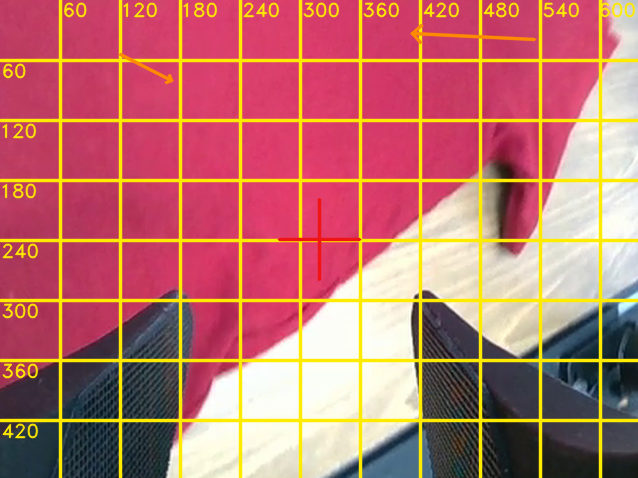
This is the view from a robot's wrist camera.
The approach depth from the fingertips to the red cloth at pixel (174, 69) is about 15 centimetres.
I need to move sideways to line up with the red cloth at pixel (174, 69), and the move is 6 centimetres left.
